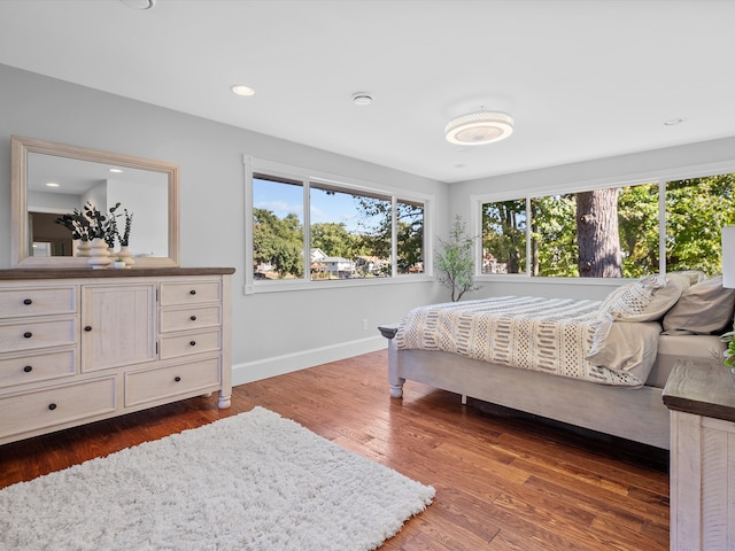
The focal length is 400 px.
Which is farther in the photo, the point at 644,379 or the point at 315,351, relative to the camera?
the point at 315,351

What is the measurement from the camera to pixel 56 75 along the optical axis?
259cm

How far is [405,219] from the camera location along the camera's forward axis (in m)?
5.51

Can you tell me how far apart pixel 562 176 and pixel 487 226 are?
1206 millimetres

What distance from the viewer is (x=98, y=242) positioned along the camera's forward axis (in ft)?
8.77

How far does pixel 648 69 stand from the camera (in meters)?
2.52

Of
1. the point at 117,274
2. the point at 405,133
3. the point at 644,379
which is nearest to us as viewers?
the point at 644,379

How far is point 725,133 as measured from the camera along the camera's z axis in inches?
148

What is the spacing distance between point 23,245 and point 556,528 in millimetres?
3334

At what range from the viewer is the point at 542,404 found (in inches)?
96.4

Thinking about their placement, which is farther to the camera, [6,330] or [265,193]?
[265,193]

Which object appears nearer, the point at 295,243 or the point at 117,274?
the point at 117,274

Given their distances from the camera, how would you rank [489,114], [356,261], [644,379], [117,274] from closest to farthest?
[644,379] < [117,274] < [489,114] < [356,261]

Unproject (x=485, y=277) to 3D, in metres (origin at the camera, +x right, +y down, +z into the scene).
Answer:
(1.72, 0.03, 5.77)

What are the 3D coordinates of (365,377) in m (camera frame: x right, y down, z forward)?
(-0.02, 0.97, 3.77)

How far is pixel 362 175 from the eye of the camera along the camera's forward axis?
188 inches

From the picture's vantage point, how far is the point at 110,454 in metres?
2.27

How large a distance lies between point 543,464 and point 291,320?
261 centimetres

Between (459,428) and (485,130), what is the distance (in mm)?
2262

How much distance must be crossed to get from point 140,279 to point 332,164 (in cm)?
248

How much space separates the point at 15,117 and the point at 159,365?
5.94 ft

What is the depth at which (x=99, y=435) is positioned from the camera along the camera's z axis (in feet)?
8.34

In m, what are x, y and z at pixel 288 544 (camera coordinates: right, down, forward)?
(-0.30, 1.03, 1.51)
